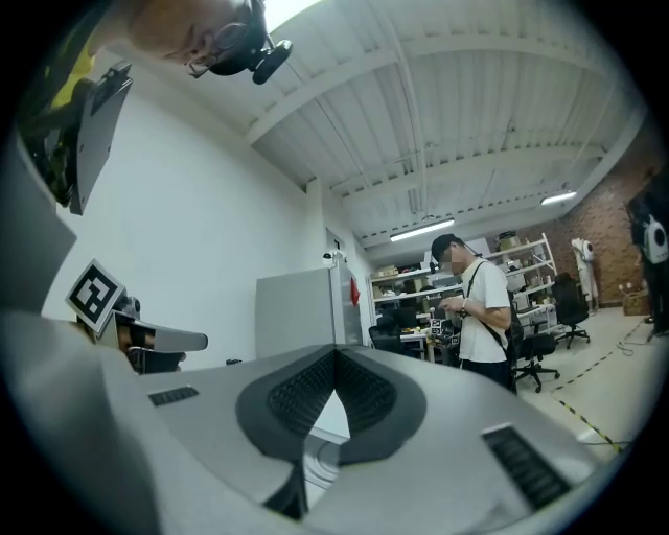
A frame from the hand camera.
[INFO] the surface at (338, 150) compared to the surface at (341, 195), nearer: the surface at (338, 150)
[INFO] distance the surface at (239, 313) to the surface at (338, 150): 1.86 metres
[INFO] dist the surface at (349, 164) to the surface at (341, 195): 0.60 metres
[INFO] the surface at (269, 169) z distance from camera: 1.39 metres
[INFO] which nearer the surface at (349, 164) or the surface at (240, 134): the surface at (240, 134)
[INFO] the surface at (240, 134) distance from the surface at (244, 170): 0.46 metres
